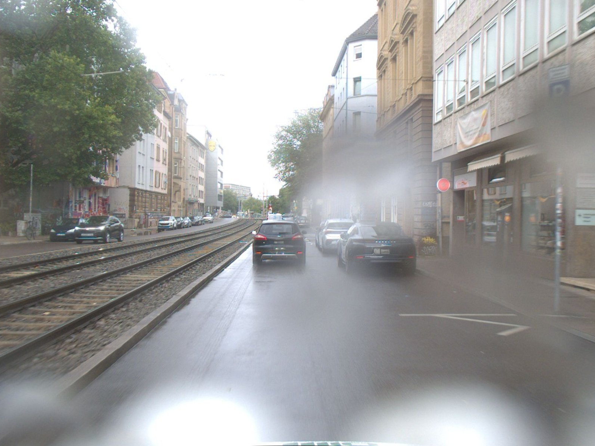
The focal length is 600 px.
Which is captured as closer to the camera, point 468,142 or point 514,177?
point 514,177

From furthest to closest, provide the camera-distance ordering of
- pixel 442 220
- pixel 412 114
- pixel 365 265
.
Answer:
1. pixel 412 114
2. pixel 442 220
3. pixel 365 265

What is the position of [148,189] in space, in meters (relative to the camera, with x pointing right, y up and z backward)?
(-18.41, 3.92, -74.26)

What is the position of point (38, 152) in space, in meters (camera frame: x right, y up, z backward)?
(-19.67, 5.15, -45.68)

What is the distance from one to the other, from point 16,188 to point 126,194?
20416mm

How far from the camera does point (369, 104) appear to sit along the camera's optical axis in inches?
2140

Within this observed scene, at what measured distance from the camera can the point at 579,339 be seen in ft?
25.2

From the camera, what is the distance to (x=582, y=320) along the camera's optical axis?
879 cm

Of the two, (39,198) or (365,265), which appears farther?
(39,198)

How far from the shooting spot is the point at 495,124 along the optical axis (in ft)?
54.1

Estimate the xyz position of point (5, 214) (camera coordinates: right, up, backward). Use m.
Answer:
(-21.65, 0.61, -44.61)

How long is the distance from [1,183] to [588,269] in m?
43.9

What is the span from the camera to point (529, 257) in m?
15.9

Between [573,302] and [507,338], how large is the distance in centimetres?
349

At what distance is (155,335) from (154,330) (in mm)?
357

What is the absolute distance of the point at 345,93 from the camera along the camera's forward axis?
5860 cm

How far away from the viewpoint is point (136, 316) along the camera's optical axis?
29.1ft

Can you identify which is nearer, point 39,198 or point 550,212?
point 550,212

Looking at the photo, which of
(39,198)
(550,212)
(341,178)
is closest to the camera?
(550,212)

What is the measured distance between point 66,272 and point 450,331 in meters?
11.4

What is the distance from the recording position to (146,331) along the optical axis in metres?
7.83

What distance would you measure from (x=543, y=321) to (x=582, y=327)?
68 centimetres

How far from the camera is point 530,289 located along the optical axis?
39.6ft
